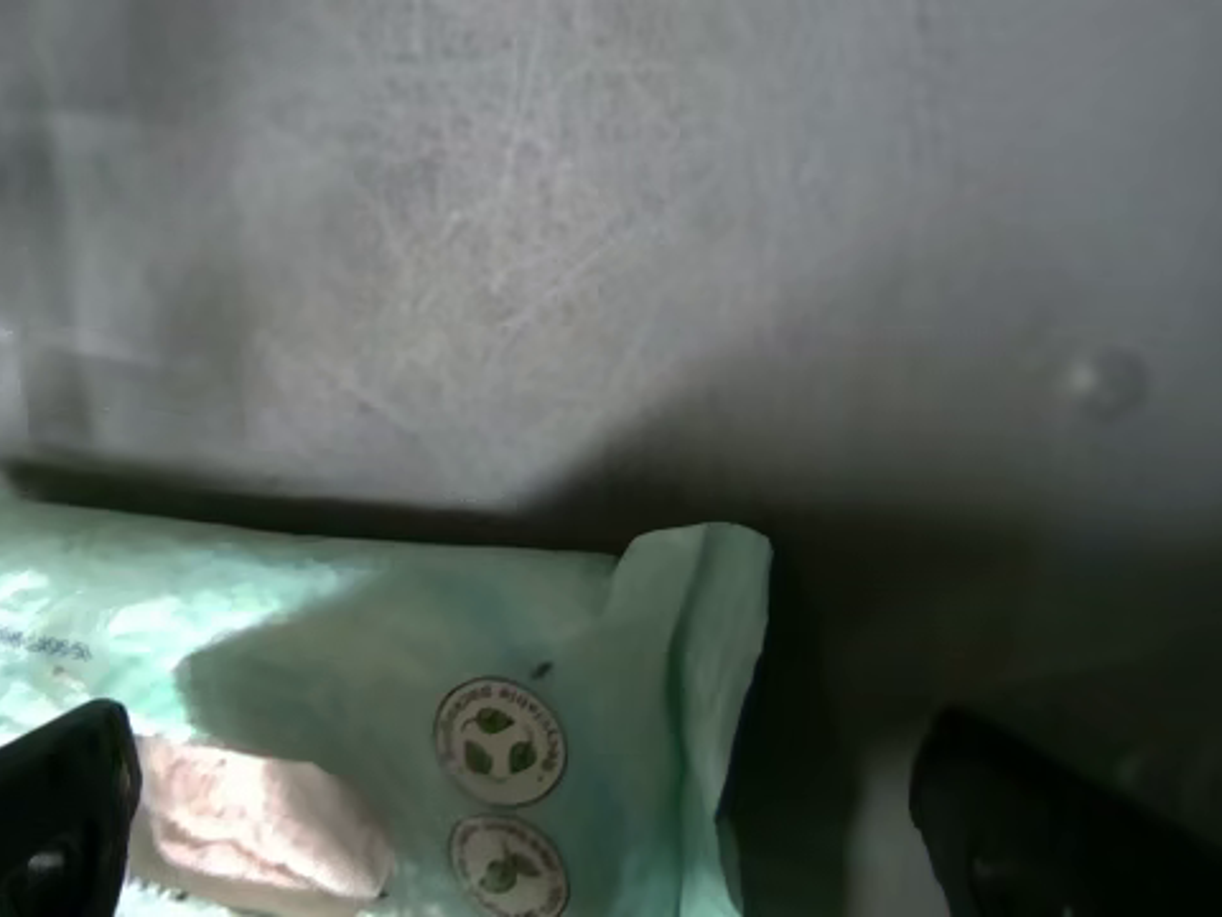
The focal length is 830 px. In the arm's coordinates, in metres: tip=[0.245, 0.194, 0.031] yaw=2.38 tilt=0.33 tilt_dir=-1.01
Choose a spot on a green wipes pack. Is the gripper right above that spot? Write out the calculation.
Green wipes pack: pixel (434, 717)
Going straight down, the gripper lands at: (513, 751)
Offset right in the picture ≈ -0.007 m
Offset up in the picture ≈ 0.009 m
Picture right, in the arm's axes = (cos(yaw), sin(yaw)) = (cos(2.38), sin(2.38)) = (-0.724, 0.690)
Picture up, in the arm's axes = (-sin(yaw), cos(yaw)) = (-0.690, -0.724)
Move = offset right × picture right + offset up × picture up = -0.007 × (-0.724, 0.690) + 0.009 × (-0.690, -0.724) = (-0.001, -0.011) m
New position = tip + move = (0.245, 0.194) + (-0.001, -0.011) = (0.244, 0.183) m
Distance to move = √((-0.001)² + (-0.011)²) = 0.011 m
Lined up (within 0.02 m)? 0.011 < 0.02, so yes
